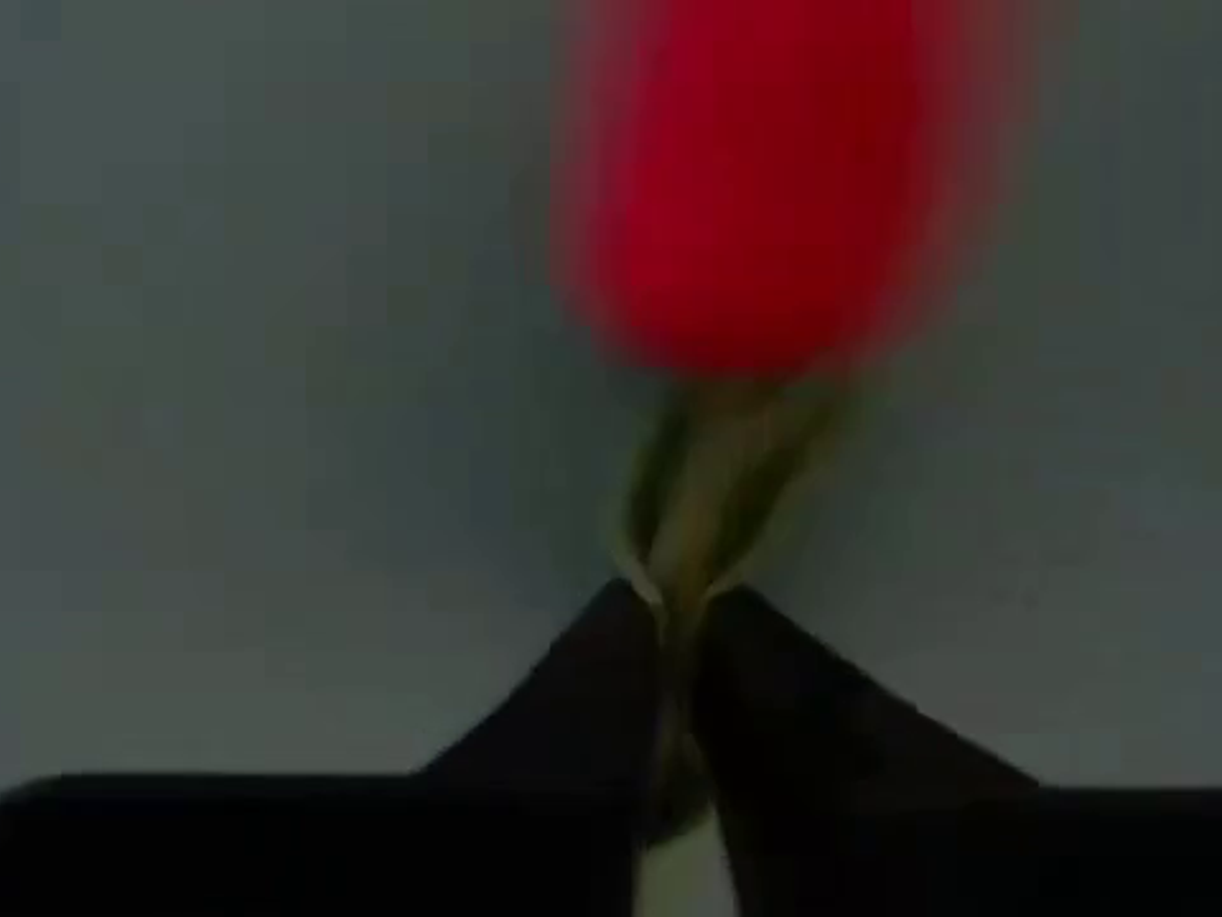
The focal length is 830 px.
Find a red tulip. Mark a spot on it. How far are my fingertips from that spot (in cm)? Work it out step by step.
Where the fingertips would meet: at (678, 601), depth ≈ 10.9 cm
Red tulip: at (775, 136), depth ≈ 8.9 cm
Ahead = object depth − fingertip depth = 8.9 − 10.9 = -2.0 cm
Right of the fingertips ≈ 0.8 cm
Down from the fingertips ≈ -5.3 cm
Distance = √(ahead² + right² + down²) = √((-2.0)² + 0.8² + (-5.3)²) = 5.7 cm
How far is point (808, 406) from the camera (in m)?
0.105
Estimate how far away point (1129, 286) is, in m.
0.099
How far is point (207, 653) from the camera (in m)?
0.118
